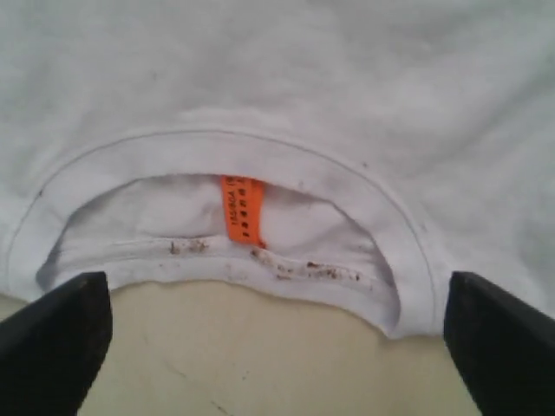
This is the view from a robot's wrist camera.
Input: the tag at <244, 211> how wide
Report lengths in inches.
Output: Probably around 0.6 inches.
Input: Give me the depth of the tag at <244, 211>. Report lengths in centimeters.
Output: The tag at <244, 211> sits about 18.6 centimeters away.
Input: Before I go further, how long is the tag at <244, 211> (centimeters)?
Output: I'd say 3.0 centimeters.
